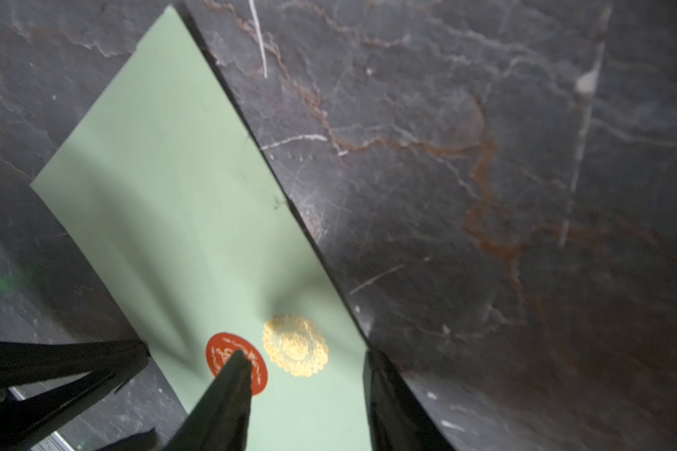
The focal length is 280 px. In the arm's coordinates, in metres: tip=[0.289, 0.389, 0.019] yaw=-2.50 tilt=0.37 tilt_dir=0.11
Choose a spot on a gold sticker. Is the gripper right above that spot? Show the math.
Gold sticker: pixel (296, 351)
Where the gripper would land: (318, 350)
Error right in the image ≈ -0.009 m
Error up in the image ≈ -0.003 m
Image right, in the arm's axes = (cos(yaw), sin(yaw)) = (cos(-2.50), sin(-2.50)) = (-0.801, -0.598)
Image up, in the arm's axes = (-sin(yaw), cos(yaw)) = (0.598, -0.801)
Move = error right * image right + error up * image up = -0.009 * (-0.801, -0.598) + (-0.003) * (0.598, -0.801) = (0.005, 0.008) m
Target = tip + move = (0.289, 0.389) + (0.005, 0.008) = (0.294, 0.397) m
Length of the move = sqrt(0.005^2 + 0.008^2) = 0.009 m
Lined up (within 0.02 m)? 0.009 < 0.02, so yes
